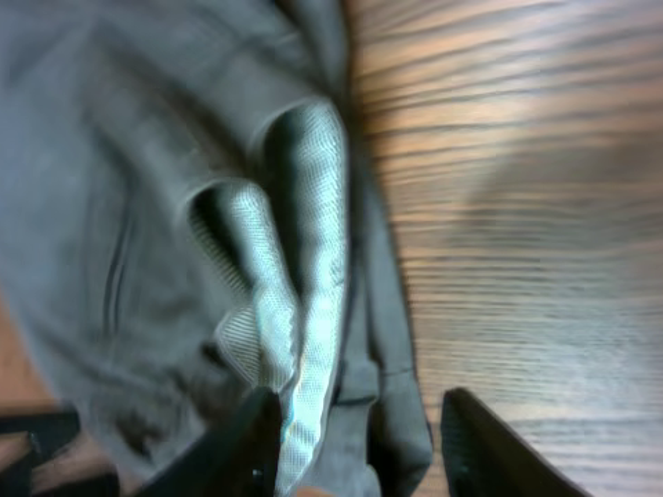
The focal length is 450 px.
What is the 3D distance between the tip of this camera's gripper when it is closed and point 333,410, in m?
0.122

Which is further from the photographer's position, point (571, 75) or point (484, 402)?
point (484, 402)

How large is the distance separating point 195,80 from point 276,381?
0.454 feet

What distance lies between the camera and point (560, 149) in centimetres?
15.1

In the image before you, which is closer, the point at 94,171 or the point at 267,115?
the point at 267,115

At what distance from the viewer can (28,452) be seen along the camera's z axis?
164 mm

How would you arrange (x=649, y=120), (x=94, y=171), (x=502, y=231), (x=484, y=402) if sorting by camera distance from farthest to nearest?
(x=94, y=171)
(x=484, y=402)
(x=502, y=231)
(x=649, y=120)

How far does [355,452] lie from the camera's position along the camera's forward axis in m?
0.209

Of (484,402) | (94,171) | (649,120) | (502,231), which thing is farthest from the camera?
(94,171)

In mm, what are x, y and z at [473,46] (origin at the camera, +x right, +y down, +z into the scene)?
(50, -71, 153)

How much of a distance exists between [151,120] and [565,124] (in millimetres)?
166

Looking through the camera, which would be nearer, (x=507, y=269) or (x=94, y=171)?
(x=507, y=269)

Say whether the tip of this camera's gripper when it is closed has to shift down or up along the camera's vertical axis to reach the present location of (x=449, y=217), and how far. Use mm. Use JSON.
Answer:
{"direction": "up", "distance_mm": 47}

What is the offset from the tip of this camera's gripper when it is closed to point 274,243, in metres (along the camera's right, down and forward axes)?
(-0.029, -0.036, 0.090)

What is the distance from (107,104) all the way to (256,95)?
0.298ft

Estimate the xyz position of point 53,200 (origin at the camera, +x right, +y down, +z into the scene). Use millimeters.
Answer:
(-173, -30, 288)

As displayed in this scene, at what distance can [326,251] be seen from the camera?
0.589 ft

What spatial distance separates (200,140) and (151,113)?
0.101 feet

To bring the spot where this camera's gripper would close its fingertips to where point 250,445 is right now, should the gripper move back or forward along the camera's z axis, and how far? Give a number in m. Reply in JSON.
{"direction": "back", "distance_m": 0.021}

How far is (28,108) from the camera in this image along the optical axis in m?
0.276

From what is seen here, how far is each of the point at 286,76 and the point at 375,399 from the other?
14.8 cm

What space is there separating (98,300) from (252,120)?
0.168 m

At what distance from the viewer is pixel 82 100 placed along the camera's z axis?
24.4cm

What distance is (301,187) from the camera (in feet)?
0.583

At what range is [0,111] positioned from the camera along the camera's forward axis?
0.292 meters

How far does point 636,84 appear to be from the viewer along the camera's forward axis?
134mm

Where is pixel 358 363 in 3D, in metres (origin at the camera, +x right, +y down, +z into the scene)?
(0.013, 0.054, 0.208)
